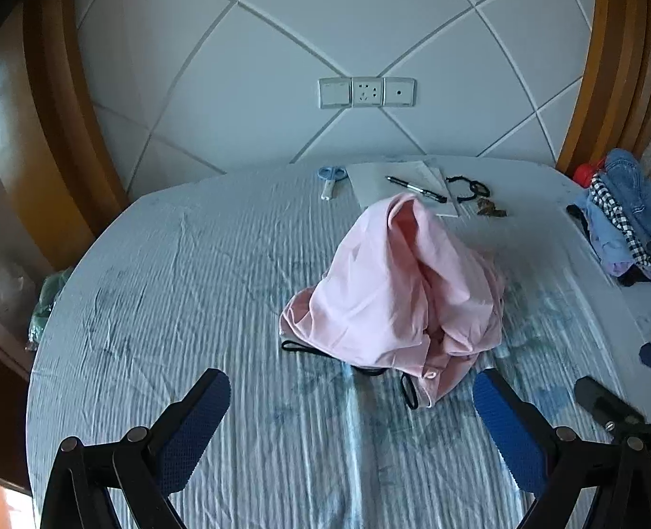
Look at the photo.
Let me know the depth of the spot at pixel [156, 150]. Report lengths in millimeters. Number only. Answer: 665
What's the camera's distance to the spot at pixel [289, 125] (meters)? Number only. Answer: 0.684
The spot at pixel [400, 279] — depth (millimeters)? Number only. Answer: 240
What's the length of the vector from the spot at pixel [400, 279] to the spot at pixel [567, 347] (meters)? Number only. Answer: 0.306
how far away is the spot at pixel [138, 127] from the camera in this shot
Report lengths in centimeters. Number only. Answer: 60.6
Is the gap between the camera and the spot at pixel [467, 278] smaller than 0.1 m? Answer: no
